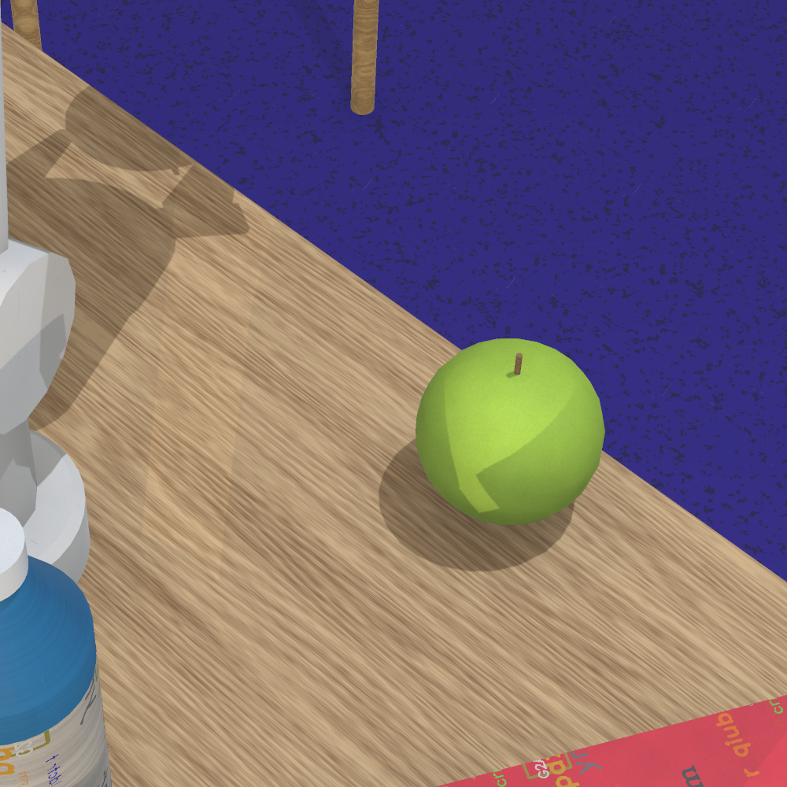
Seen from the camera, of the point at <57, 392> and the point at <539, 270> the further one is the point at <539, 270>.
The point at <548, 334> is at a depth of 2.226 metres.
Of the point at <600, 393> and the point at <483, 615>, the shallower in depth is the point at <483, 615>.
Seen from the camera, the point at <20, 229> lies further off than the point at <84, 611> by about 0.281 metres.
